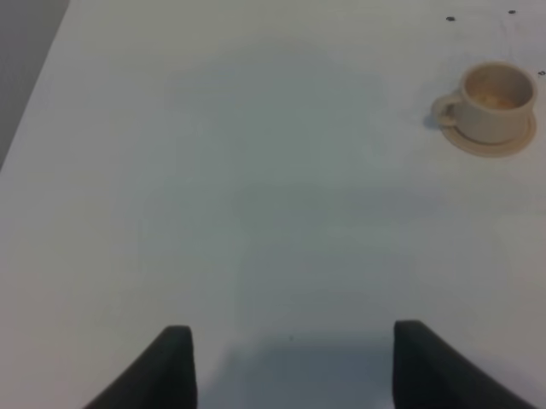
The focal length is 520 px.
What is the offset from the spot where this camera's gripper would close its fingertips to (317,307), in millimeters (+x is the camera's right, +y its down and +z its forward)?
(22, 32, 198)

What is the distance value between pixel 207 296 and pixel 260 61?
0.23 m

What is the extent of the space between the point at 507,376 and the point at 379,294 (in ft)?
0.27

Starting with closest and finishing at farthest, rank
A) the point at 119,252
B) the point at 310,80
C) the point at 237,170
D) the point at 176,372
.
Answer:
the point at 176,372, the point at 119,252, the point at 237,170, the point at 310,80

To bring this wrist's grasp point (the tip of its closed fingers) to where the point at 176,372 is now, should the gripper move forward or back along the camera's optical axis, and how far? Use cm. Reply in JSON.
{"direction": "back", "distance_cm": 2.1}

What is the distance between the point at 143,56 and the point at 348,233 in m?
0.26

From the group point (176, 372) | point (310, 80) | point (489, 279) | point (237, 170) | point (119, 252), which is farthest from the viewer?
point (310, 80)

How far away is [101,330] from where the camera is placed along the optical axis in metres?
0.32

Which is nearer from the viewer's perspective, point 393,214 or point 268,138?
point 393,214

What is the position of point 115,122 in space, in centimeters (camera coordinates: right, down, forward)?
(-13.2, -7.0, 42.4)

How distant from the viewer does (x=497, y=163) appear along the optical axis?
14.91 inches

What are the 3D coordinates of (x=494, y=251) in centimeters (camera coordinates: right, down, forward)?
(14.0, 2.8, 33.7)

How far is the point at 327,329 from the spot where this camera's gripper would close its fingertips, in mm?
197

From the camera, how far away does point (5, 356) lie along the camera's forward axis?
1.037 ft

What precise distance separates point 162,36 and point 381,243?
0.29 metres

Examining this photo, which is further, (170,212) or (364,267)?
(170,212)

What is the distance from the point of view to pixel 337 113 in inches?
16.37

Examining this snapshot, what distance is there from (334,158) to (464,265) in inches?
4.76

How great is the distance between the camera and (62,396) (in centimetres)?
30.0

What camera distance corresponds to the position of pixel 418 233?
34.8 centimetres

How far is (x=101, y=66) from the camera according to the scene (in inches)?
18.27

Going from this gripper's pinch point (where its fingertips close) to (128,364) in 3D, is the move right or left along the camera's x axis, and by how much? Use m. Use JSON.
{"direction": "left", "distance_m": 0.092}

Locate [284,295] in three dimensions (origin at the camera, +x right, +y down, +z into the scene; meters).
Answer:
(0.004, 0.055, 0.328)

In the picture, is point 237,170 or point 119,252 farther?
point 237,170

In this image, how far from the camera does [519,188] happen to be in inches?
14.36

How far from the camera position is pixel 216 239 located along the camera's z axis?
35.4 cm

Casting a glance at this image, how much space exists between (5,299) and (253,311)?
162 mm
